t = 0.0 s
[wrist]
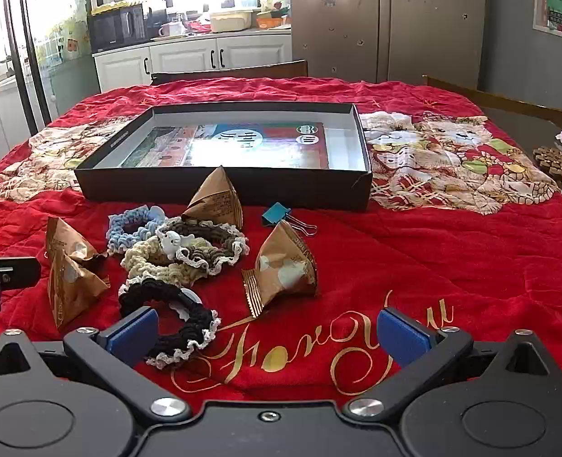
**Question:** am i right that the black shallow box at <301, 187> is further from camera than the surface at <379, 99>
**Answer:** Nope

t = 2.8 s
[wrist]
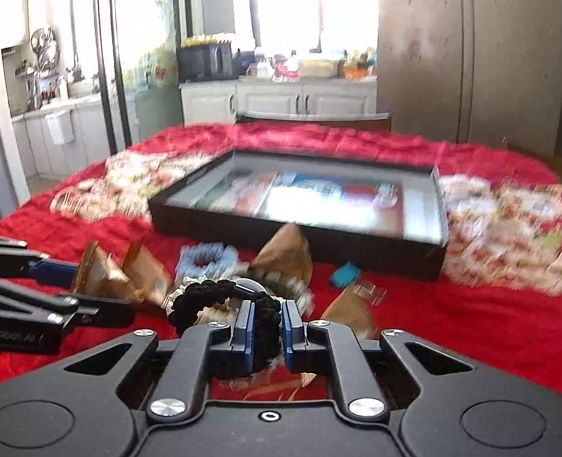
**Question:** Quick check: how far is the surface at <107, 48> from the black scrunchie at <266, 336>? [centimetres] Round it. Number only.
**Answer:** 216

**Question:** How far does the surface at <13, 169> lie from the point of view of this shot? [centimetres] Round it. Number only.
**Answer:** 119

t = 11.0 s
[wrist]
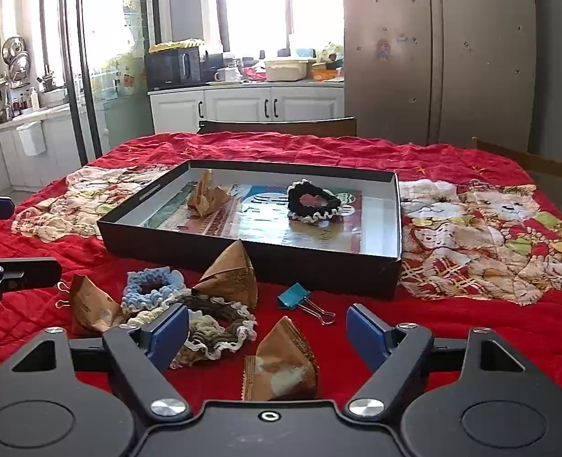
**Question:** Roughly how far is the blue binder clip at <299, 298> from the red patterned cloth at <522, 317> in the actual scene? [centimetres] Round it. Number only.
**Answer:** 21

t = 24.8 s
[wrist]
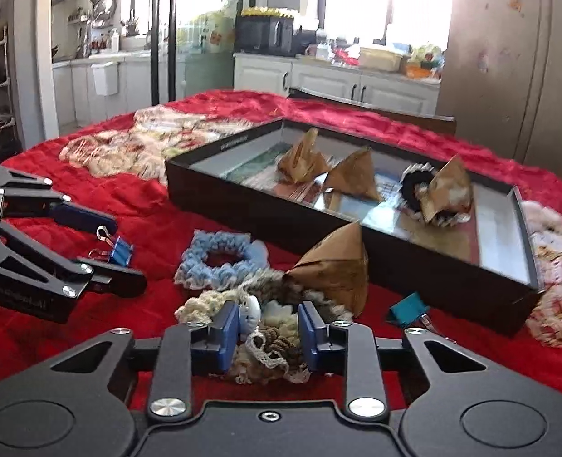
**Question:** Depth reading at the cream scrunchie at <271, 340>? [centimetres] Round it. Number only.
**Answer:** 15

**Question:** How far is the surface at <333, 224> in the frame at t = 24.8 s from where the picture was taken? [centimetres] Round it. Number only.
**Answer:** 23

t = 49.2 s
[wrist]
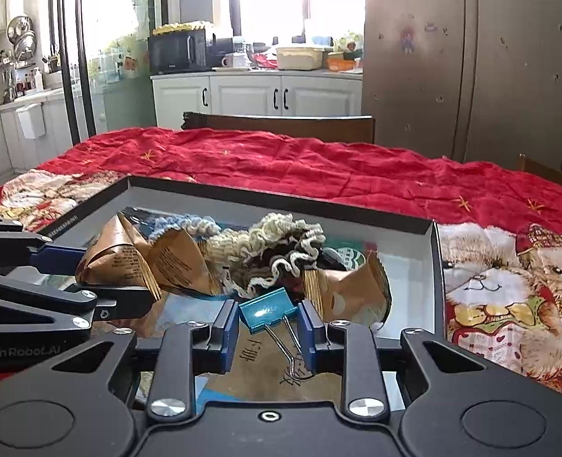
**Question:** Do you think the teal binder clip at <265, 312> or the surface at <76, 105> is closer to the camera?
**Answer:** teal binder clip at <265, 312>

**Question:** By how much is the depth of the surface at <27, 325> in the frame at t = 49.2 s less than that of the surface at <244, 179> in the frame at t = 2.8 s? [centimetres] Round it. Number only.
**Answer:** 41

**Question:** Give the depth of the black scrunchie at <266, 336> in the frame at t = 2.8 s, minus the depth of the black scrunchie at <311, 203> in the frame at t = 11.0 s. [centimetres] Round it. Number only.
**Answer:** -29

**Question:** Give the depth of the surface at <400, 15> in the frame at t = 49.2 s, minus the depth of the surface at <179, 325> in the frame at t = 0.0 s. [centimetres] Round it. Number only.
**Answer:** 82

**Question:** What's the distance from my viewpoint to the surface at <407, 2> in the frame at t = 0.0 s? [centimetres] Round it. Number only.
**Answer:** 117

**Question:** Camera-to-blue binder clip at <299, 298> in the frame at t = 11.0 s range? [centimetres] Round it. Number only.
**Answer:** 28

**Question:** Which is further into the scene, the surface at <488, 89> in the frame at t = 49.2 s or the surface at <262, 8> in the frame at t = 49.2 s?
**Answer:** surface at <262, 8> in the frame at t = 49.2 s

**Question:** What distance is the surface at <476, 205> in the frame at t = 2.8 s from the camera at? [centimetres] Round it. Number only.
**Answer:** 41

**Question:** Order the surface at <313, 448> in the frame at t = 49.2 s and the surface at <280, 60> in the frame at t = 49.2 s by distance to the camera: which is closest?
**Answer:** surface at <313, 448> in the frame at t = 49.2 s

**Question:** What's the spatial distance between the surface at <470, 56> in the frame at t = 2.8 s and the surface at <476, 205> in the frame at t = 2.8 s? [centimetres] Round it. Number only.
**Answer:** 118

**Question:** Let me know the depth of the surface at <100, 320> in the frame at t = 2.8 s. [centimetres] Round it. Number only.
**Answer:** 17

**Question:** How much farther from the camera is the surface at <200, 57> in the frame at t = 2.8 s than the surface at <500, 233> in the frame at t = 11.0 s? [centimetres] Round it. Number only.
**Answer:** 170

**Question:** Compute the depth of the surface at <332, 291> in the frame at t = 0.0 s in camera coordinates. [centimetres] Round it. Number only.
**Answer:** 24

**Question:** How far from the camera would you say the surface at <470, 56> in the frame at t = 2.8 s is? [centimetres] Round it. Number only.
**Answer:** 117

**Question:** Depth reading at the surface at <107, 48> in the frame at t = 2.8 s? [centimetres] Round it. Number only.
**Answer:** 164

